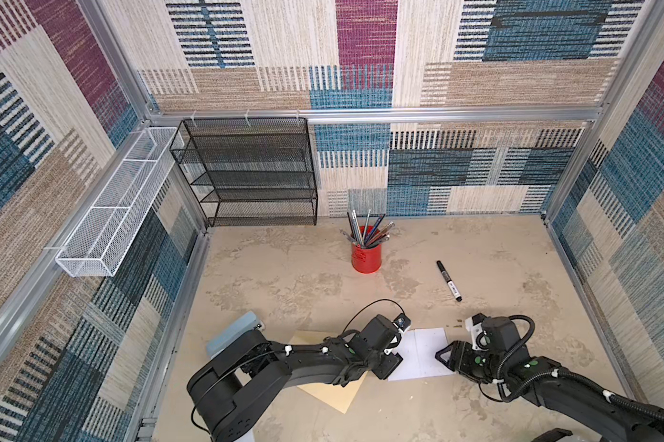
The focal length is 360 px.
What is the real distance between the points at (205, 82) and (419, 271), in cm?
76.1
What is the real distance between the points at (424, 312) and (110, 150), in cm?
86.2
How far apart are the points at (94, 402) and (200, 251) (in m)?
0.539
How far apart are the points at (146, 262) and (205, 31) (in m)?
0.579
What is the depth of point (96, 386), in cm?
77.2
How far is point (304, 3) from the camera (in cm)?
75.9
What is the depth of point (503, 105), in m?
0.958
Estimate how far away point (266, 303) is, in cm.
103.2
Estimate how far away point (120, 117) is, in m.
0.858
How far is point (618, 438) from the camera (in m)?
0.488
